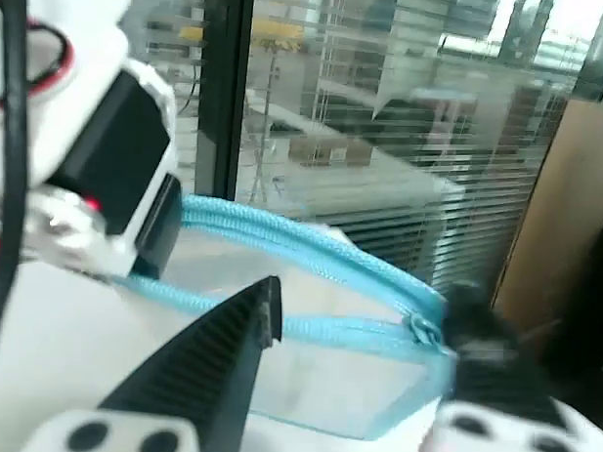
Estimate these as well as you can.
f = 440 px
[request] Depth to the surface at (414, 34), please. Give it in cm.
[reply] Estimated at 67.2 centimeters.
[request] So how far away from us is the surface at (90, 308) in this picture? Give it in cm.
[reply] 46.7 centimeters or so.
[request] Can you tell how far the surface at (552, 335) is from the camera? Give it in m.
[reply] Close to 1.331 meters.
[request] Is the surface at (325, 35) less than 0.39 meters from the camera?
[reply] No
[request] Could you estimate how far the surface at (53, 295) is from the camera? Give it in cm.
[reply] 47.7 centimeters, roughly.
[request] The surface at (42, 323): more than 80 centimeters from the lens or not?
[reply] No
